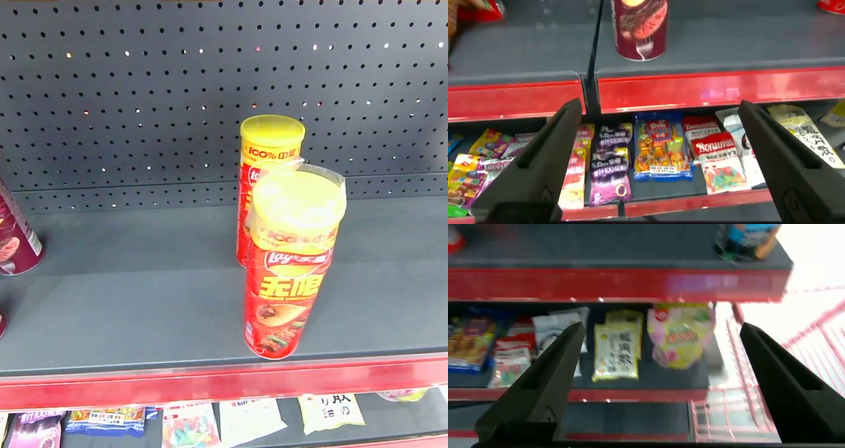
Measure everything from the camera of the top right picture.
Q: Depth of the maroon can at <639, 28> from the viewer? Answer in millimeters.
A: 217 millimeters
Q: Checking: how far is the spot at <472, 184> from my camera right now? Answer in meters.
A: 0.566 meters
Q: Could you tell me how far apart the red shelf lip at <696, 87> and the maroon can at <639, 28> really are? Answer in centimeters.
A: 9.0 centimeters
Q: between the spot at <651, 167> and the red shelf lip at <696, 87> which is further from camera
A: the spot at <651, 167>
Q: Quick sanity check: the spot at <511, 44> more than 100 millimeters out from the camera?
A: yes
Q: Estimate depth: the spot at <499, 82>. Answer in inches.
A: 8.7 inches
